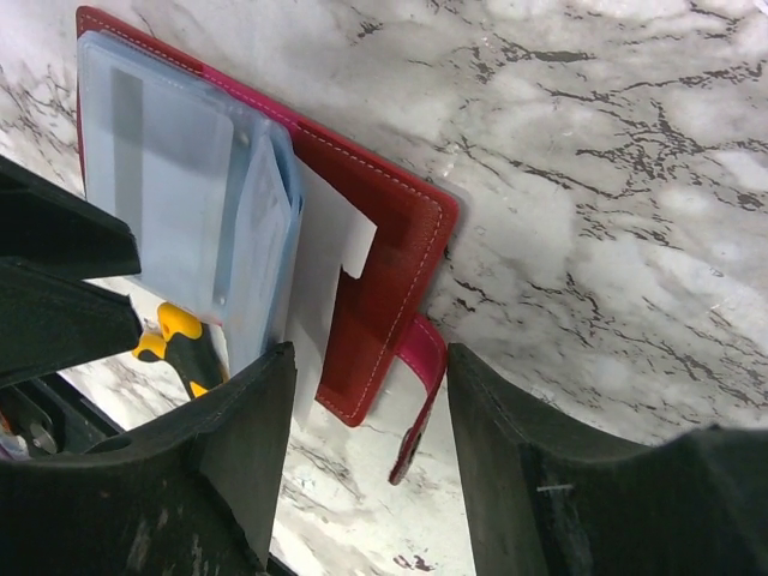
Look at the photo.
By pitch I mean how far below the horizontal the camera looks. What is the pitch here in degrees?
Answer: 52°
